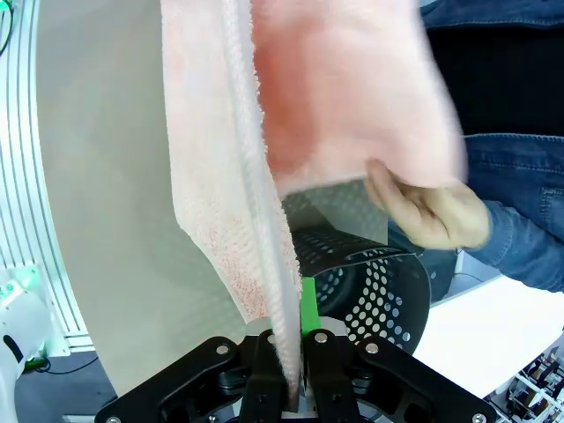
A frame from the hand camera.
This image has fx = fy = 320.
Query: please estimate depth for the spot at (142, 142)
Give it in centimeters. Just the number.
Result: 44.5
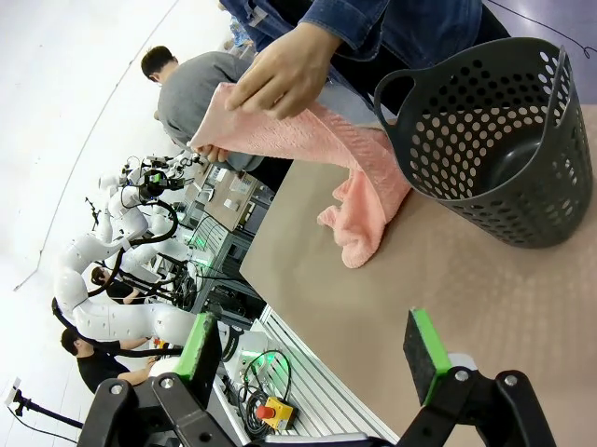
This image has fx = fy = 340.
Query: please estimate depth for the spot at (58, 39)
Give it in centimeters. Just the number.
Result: 261.0
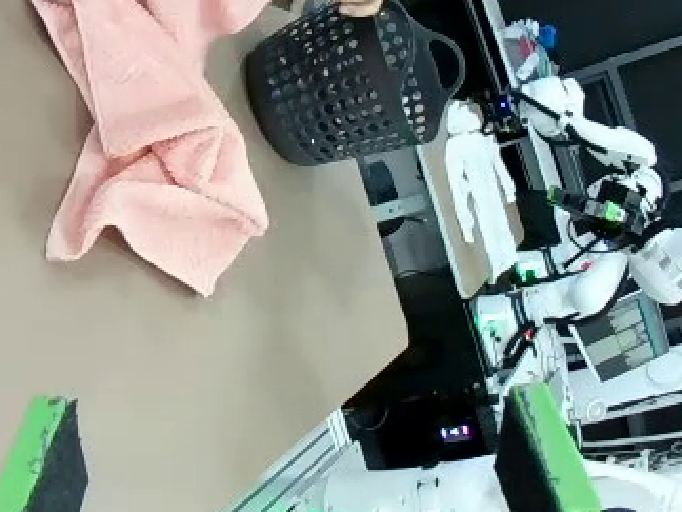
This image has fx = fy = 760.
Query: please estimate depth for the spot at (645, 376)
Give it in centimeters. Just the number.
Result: 295.7
